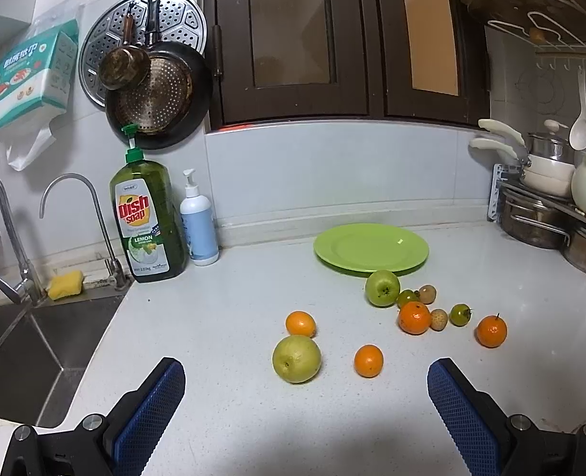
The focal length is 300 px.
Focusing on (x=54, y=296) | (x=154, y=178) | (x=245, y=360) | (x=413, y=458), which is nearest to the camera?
(x=413, y=458)

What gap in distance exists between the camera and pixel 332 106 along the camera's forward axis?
640mm

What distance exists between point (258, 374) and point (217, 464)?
117mm

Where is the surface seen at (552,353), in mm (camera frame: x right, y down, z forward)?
(341, 137, 250)

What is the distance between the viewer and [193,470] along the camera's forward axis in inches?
7.32

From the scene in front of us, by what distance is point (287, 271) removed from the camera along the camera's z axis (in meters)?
0.517

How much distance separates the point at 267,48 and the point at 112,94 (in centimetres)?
35.2

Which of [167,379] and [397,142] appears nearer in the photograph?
[167,379]

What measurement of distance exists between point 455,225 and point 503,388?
1.746ft

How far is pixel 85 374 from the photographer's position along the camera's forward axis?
0.959ft

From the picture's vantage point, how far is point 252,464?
7.61 inches

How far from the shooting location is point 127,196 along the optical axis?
17.84 inches

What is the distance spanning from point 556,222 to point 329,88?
0.627 m

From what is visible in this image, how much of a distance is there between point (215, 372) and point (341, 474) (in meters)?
0.182

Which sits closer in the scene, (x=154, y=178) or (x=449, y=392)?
(x=449, y=392)

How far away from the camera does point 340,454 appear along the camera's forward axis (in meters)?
0.198

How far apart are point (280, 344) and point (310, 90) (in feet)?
1.855

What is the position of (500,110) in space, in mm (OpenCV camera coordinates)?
(584, -394, 639)

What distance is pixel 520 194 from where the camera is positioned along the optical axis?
0.552 metres

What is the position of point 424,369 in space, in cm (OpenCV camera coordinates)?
(14.5, 14.2, 27.7)

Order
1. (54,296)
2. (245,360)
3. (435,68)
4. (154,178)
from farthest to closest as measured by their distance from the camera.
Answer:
(435,68) > (54,296) > (154,178) > (245,360)

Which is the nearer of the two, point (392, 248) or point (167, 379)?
point (167, 379)

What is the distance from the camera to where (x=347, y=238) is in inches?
24.05
